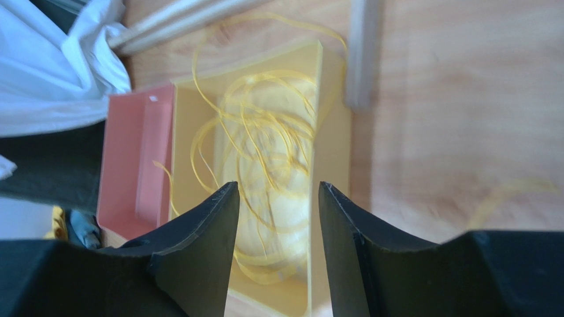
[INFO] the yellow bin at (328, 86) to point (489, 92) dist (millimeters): 104
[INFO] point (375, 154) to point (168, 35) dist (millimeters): 364
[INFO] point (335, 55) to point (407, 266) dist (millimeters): 193
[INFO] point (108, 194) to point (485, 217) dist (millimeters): 470
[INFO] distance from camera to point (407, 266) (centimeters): 4.6
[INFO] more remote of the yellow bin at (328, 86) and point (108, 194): point (108, 194)
